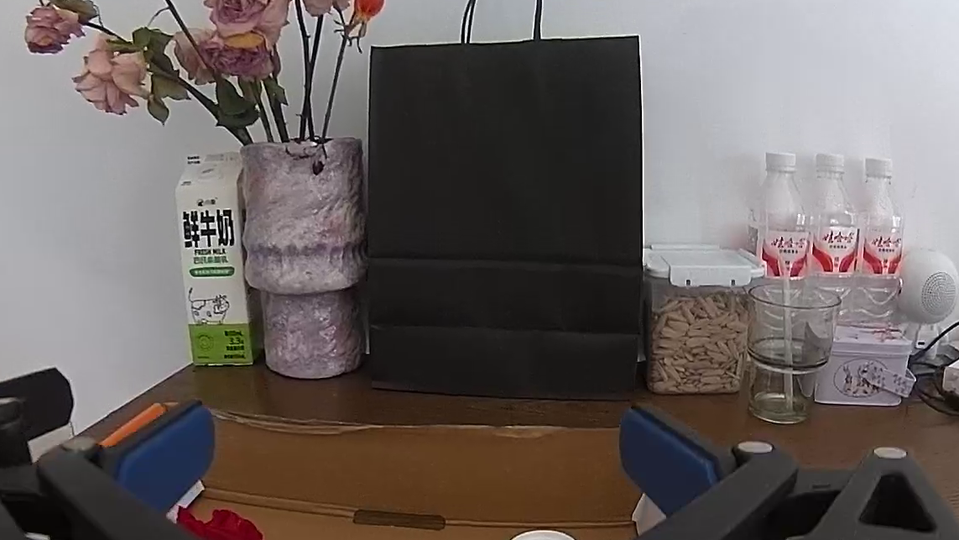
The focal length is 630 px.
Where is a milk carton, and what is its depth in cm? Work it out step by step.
Pixel: (224, 328)
Opposite edges: (204, 155), (227, 363)
Size in pixels = √((227 − 204)² + (363 − 155)²) = 209 px
Physical size ≈ 23.3 cm
Depth = focal length × physical size / size in pixels = 630 × 23.3 / 209 = 70.2 cm
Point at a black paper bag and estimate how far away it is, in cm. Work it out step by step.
Pixel: (503, 177)
Opposite edges: (368, 171), (640, 173)
Size in pixels = √((640 − 368)² + (173 − 171)²) = 272 px
Physical size ≈ 24.6 cm
Depth = focal length × physical size / size in pixels = 630 × 24.6 / 272 = 57.0 cm
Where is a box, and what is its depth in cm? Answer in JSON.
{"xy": [867, 366], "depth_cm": 46.3}
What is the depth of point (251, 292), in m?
0.673
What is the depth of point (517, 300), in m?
0.561
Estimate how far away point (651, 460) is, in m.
0.112
